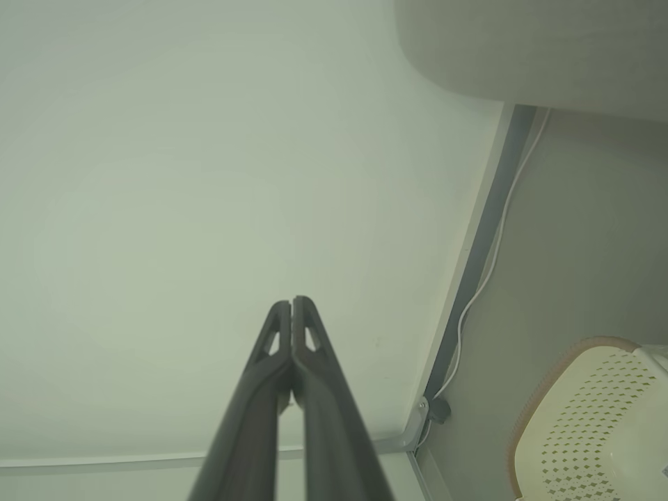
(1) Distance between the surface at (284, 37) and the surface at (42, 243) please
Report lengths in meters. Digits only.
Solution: 0.549
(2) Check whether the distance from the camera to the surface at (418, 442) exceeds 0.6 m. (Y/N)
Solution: Y.
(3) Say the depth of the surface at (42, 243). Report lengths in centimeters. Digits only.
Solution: 56.2
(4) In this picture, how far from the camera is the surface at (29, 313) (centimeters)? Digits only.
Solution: 60.9
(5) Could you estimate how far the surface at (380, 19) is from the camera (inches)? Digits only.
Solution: 22.2
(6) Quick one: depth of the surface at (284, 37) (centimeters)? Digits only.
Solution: 53.9
